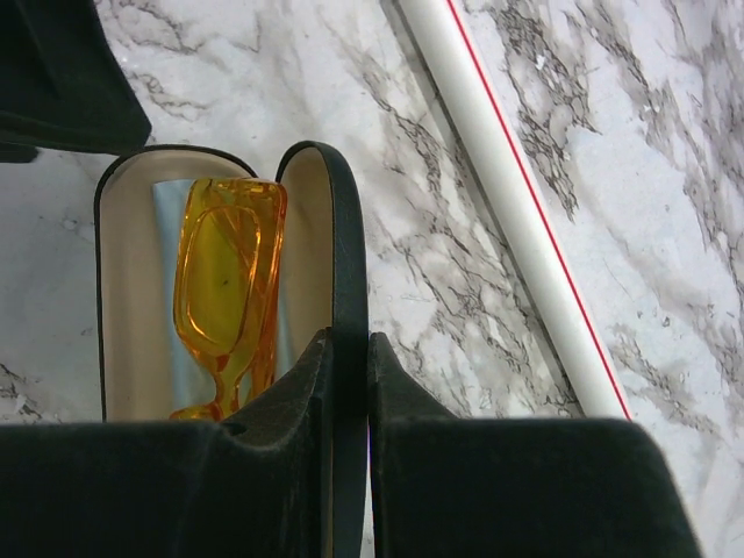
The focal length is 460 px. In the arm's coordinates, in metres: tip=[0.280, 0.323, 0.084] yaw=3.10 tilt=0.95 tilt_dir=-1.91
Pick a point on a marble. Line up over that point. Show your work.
Marble: at (621, 93)
Spot straight below the gripper: (308, 327)
Error right in the image ≈ 0.197 m
Error up in the image ≈ 0.137 m
Image right, in the arm's axes = (cos(yaw), sin(yaw)) = (cos(3.10), sin(3.10)) = (-0.999, 0.042)
Image up, in the arm's axes = (-sin(yaw), cos(yaw)) = (-0.042, -0.999)
Move = error right × image right + error up × image up = 0.197 × (-0.999, 0.042) + 0.137 × (-0.042, -0.999) = (-0.203, -0.129) m
New position = tip + move = (0.280, 0.323) + (-0.203, -0.129) = (0.077, 0.194) m
Distance to move = √((-0.203)² + (-0.129)²) = 0.241 m
Already lined up (within 0.02 m)? 0.241 ≥ 0.02, so no
